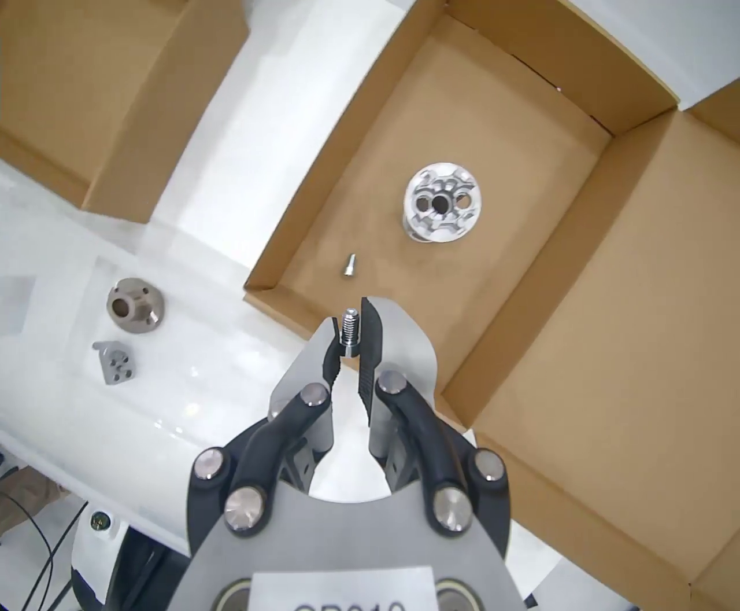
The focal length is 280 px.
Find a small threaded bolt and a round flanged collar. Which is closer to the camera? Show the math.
Small threaded bolt: pixel (348, 333), depth ~ 12.0 cm
Round flanged collar: pixel (133, 304), depth ~ 26.1 cm
Comparison: 12.0 < 26.1
Answer: small threaded bolt
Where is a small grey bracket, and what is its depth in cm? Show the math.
Position in the image: (117, 361)
Opposite edges: (109, 341), (123, 382)
Size in the image = sqrt((123 - 109)**2 + (382 - 341)**2) = 43 px
Real size ~ 4.6 cm
Depth = focal length * real size / size in the image = 280 * 4.6 / 43 = 30.0 cm
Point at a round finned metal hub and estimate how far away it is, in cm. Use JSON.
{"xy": [443, 203], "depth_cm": 21.3}
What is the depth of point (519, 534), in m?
0.31
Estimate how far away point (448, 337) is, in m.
0.28
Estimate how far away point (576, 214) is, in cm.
25.2
